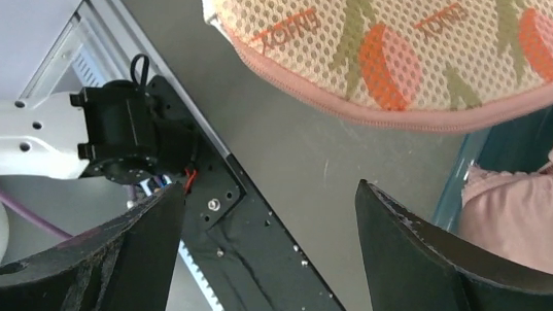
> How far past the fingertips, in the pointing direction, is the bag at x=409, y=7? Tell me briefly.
4.2cm.
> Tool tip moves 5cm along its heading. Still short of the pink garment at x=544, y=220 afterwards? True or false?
false
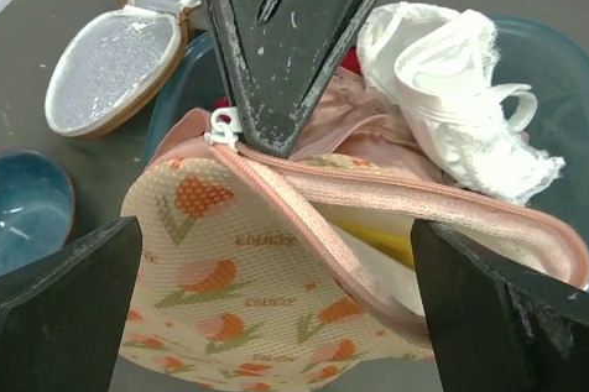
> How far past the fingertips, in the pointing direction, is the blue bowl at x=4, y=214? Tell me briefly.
17.4cm.
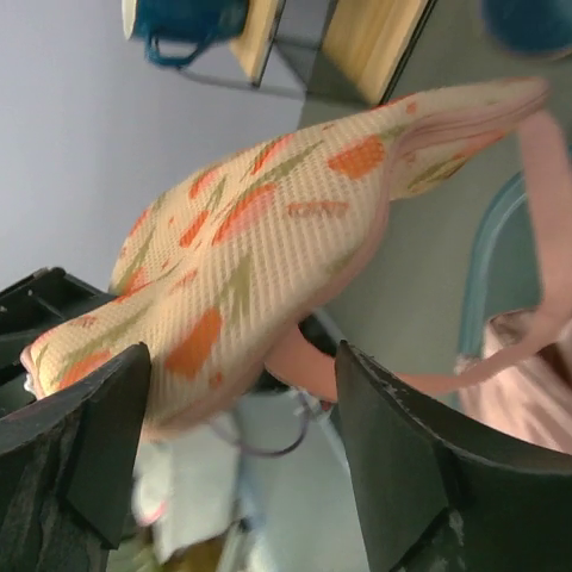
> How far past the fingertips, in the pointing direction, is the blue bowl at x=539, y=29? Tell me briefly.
26.6cm.
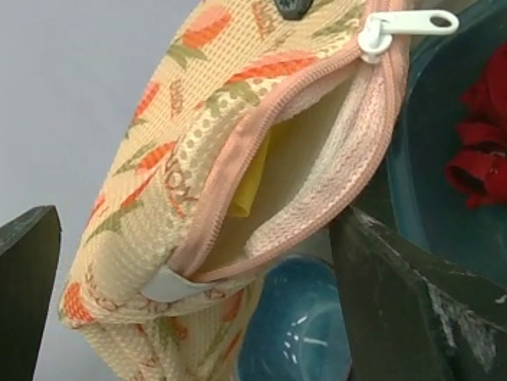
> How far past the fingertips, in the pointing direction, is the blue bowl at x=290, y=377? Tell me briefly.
8.5cm.
